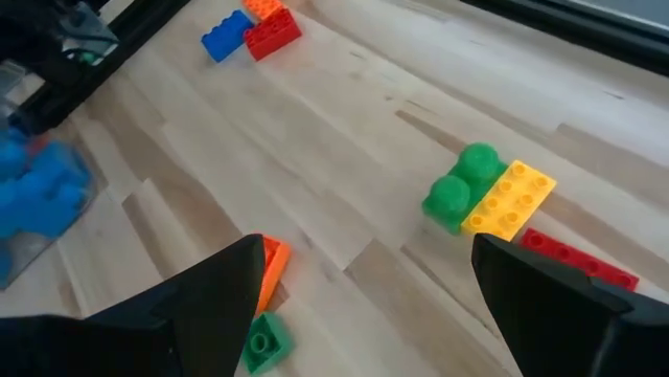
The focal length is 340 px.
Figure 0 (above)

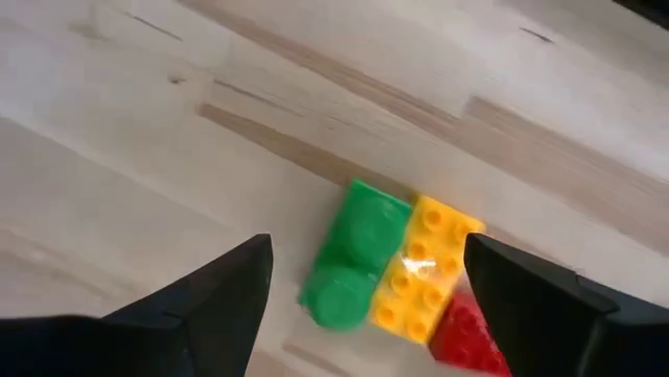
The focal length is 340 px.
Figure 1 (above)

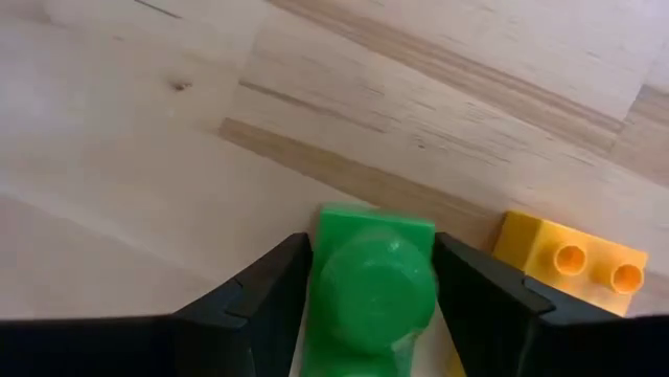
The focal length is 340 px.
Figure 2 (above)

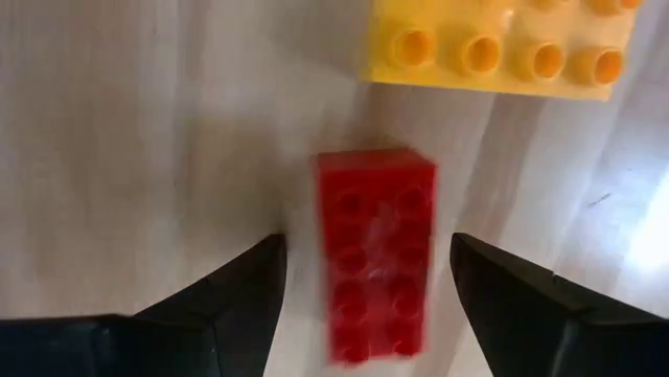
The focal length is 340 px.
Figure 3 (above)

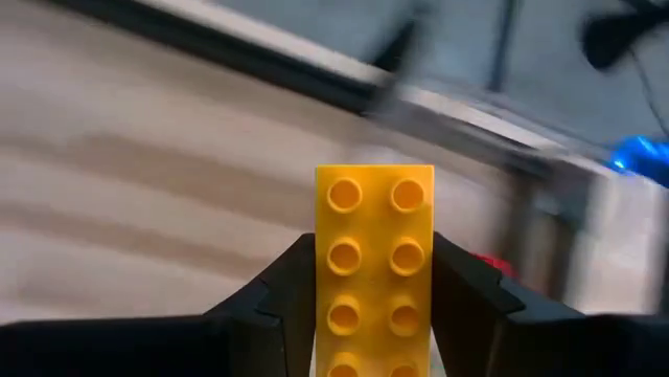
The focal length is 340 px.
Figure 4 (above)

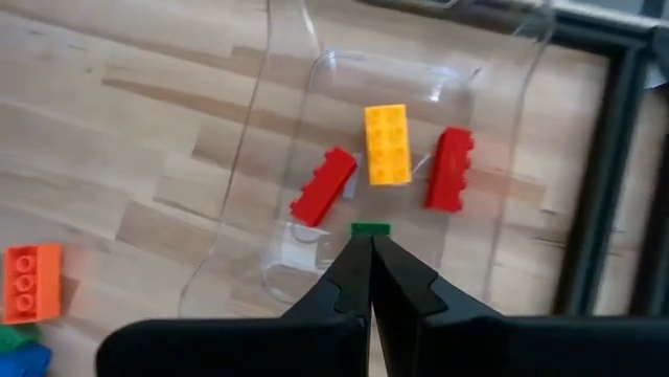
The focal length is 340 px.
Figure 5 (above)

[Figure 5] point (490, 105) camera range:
29.6 centimetres
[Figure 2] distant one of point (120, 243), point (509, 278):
Point (120, 243)
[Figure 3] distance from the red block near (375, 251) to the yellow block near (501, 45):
5.9 centimetres
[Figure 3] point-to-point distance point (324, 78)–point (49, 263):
10.3 centimetres
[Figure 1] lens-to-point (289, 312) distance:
17.5 centimetres
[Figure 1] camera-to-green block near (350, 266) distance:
14.1 centimetres
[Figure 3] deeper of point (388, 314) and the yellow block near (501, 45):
Point (388, 314)
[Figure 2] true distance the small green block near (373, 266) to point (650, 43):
10.9 centimetres
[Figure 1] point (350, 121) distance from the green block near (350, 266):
7.1 centimetres
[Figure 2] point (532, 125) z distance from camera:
10.4 centimetres
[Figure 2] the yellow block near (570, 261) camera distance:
9.2 centimetres
